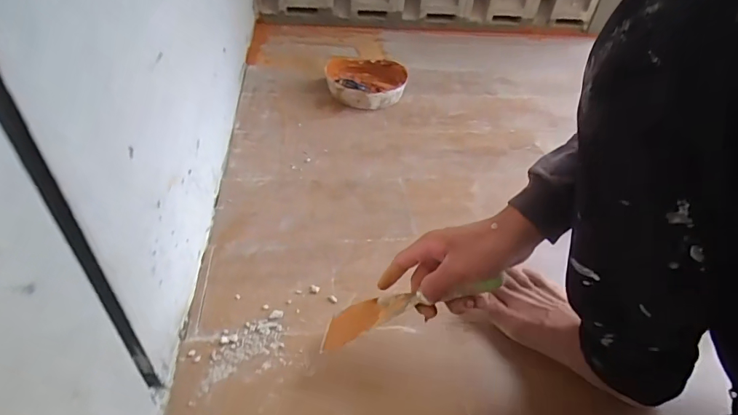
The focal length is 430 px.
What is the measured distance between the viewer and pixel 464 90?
1.04 meters

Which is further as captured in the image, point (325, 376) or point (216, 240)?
point (216, 240)

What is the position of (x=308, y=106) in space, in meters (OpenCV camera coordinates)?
(-0.130, -0.218, 0.938)

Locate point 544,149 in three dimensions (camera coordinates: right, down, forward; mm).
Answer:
(361, -119, 892)

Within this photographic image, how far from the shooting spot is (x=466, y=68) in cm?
113.5

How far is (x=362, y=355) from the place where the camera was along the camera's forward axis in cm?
51.2

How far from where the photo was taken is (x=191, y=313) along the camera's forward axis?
54.2 cm

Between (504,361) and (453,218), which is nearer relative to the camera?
(504,361)

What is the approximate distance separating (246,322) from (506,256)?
0.32 m

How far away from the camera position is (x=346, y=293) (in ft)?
1.89

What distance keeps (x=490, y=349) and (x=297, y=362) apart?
0.780 ft

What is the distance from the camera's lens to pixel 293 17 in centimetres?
124.4

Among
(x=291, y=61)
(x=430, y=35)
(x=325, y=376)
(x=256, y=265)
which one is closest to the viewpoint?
(x=325, y=376)

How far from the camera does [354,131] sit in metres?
0.85

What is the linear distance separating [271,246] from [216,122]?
0.24 metres

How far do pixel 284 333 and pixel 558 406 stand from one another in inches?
12.90

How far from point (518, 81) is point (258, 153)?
0.71 metres

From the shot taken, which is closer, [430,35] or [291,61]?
[291,61]

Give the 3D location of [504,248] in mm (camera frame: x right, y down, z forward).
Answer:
(124, 38, 396)

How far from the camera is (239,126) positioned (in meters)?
0.85

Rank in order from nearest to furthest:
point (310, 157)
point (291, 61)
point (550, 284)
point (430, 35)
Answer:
point (550, 284), point (310, 157), point (291, 61), point (430, 35)

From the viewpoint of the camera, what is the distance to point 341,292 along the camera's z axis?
1.892ft

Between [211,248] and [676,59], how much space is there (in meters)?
0.58
